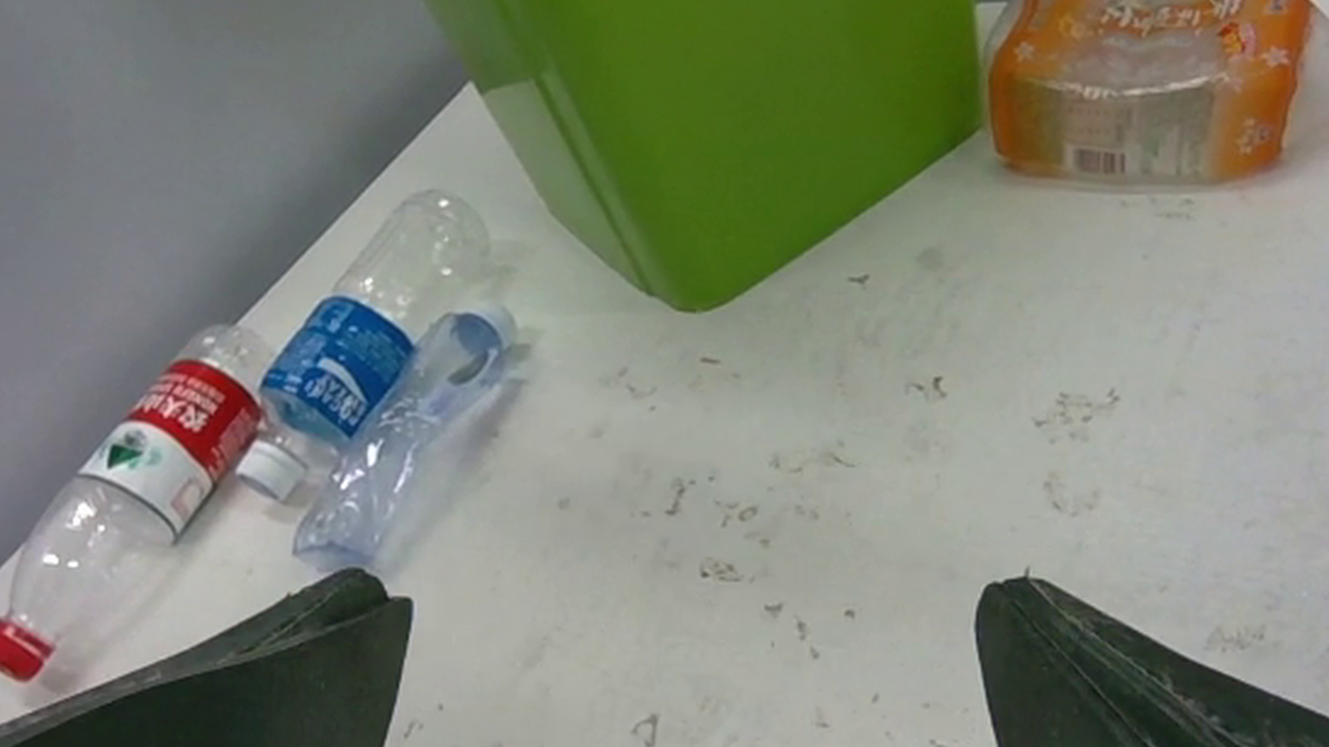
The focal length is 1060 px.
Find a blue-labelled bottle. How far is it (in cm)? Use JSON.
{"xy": [417, 271], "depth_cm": 63.6}
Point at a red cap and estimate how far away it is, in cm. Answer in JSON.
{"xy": [15, 648], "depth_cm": 53.5}
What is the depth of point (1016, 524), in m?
0.44
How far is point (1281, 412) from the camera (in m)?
0.43
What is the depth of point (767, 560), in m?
0.47
